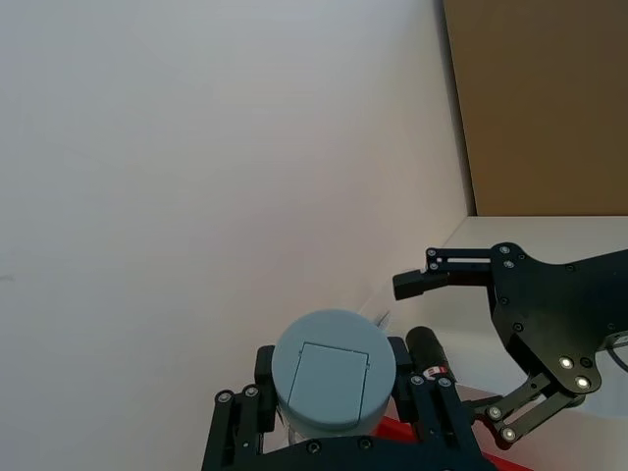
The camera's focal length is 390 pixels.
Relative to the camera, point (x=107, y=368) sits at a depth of 348 mm.
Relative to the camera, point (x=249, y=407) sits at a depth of 157 mm.
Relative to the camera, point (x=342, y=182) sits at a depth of 592 mm.
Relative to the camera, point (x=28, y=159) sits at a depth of 302 mm.
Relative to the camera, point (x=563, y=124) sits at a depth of 754 mm.
